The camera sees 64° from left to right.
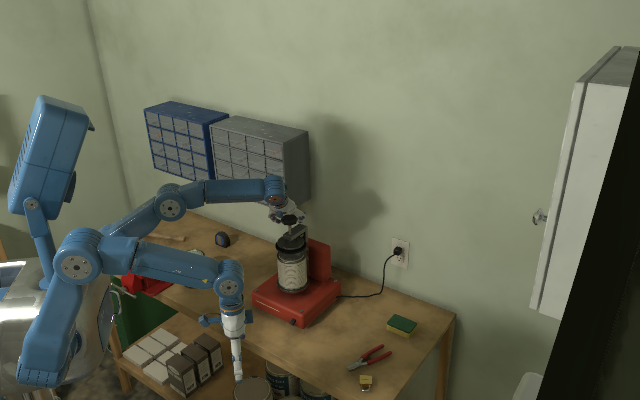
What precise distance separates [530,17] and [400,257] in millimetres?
968

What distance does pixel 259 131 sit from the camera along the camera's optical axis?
2.03 metres

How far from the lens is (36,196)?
119.8 centimetres

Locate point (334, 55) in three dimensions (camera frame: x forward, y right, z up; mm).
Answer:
(1817, 52, 515)

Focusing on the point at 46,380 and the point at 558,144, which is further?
the point at 558,144

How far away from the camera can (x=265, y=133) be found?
2.01 meters

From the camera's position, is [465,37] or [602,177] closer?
[602,177]

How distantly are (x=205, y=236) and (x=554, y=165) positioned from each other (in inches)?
63.53

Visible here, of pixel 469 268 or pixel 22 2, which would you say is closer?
pixel 469 268

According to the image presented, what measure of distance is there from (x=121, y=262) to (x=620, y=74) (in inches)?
39.79

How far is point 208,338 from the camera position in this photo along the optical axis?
99.96 inches

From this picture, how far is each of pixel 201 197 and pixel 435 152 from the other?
30.99 inches

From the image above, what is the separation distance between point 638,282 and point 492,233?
476 millimetres

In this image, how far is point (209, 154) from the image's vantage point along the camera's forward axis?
2.22m

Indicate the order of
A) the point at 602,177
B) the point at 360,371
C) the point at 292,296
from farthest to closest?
the point at 292,296 → the point at 360,371 → the point at 602,177

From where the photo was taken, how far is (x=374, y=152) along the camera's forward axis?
1.88 m

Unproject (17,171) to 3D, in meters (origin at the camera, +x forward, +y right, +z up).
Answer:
(1.211, -0.719, 0.068)

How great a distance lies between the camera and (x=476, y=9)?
1471 millimetres

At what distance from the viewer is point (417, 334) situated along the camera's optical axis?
72.22 inches

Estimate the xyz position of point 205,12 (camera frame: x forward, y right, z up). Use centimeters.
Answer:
(211.0, -47.4, 77.6)

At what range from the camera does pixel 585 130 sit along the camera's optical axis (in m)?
0.83

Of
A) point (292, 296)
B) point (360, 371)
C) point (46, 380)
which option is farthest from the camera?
point (292, 296)

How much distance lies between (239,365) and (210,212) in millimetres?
1502
